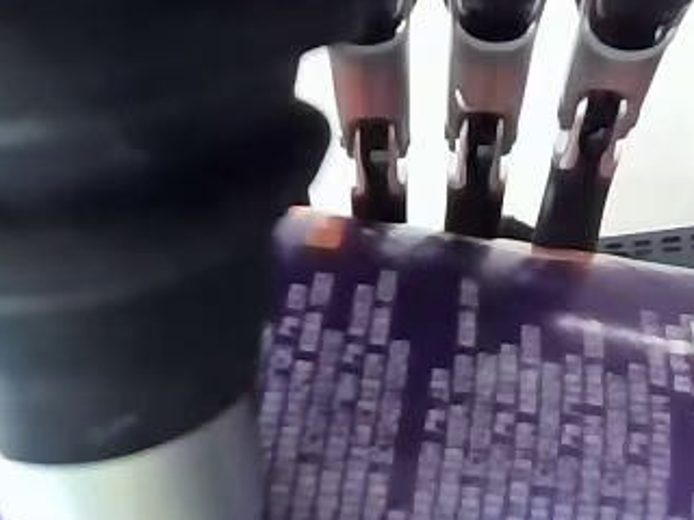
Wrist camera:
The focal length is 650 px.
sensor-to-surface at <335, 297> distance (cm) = 10
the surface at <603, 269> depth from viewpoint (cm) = 11
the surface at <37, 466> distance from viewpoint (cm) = 6
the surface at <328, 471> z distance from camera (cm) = 9
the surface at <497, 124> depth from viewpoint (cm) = 13
